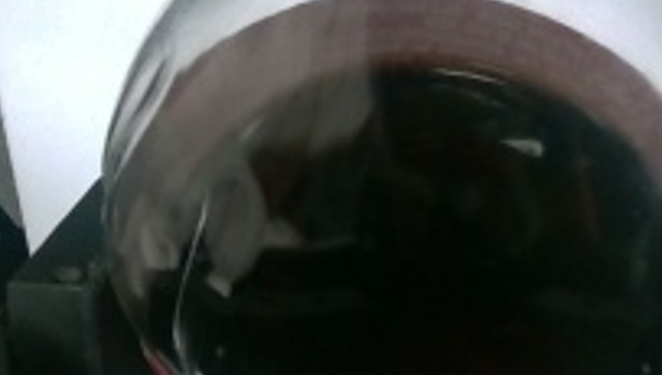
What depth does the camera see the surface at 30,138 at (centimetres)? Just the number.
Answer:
27.7
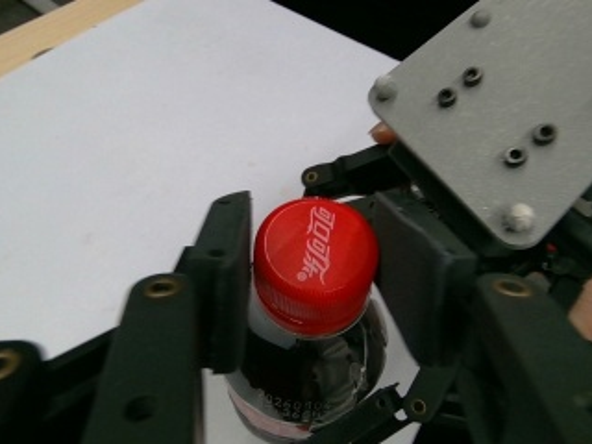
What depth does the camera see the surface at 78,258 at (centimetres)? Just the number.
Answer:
30.7
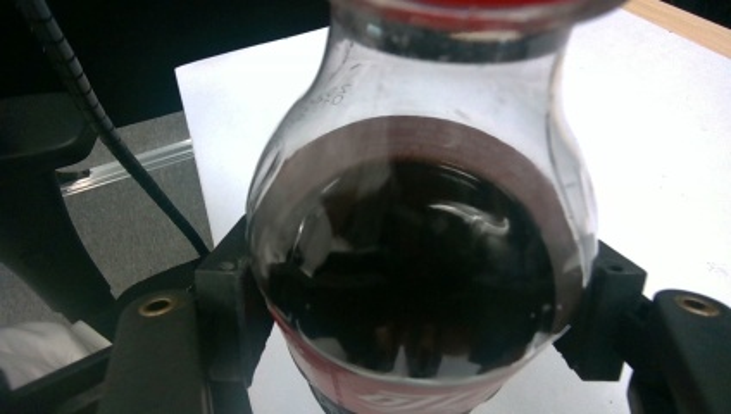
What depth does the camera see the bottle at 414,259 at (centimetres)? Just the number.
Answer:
6.1
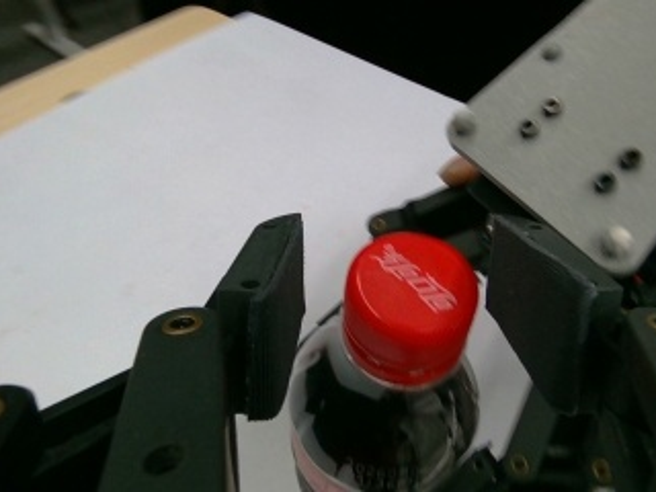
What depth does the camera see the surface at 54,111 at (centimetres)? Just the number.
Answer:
45.4
